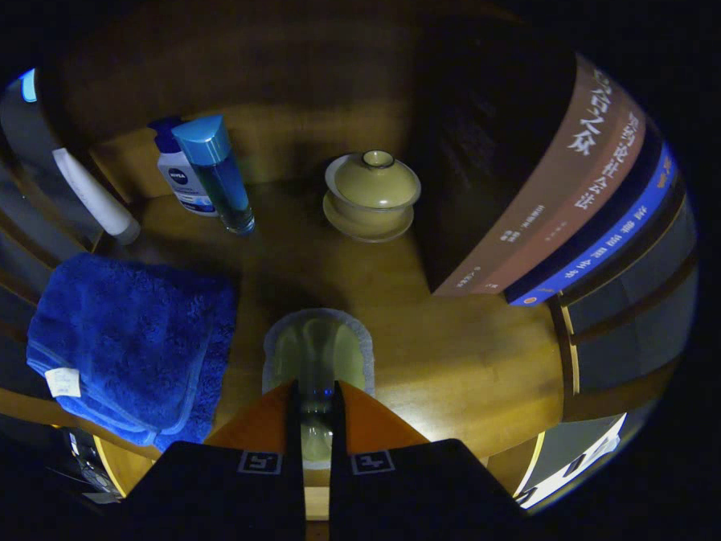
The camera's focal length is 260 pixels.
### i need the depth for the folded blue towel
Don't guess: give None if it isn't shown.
0.120 m.

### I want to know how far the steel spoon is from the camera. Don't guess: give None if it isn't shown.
None

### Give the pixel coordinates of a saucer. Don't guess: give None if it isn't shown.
(370, 235)

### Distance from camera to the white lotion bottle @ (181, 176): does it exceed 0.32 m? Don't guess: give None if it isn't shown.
Nope.

